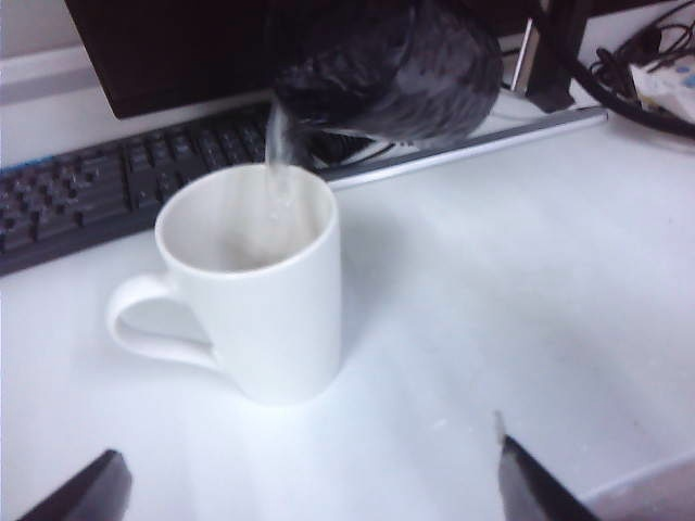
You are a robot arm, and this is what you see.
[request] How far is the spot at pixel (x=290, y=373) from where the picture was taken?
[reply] about 26.8 centimeters
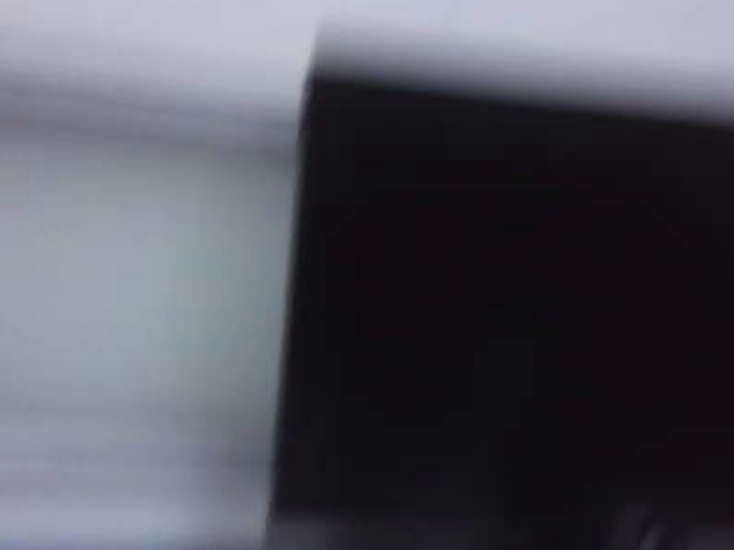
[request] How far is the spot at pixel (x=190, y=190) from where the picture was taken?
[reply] about 66.0 centimeters
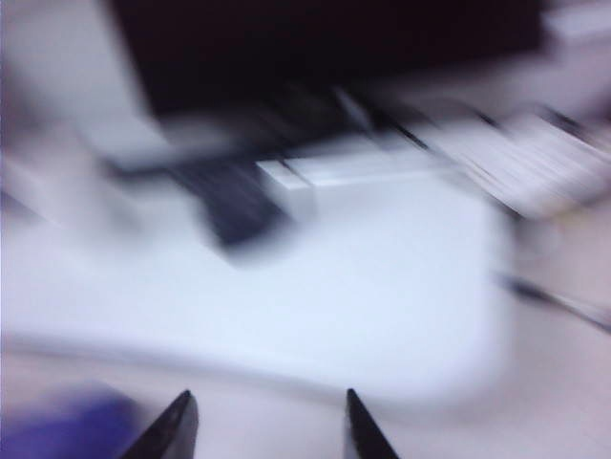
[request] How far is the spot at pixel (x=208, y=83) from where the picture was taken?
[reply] about 58.9 centimeters
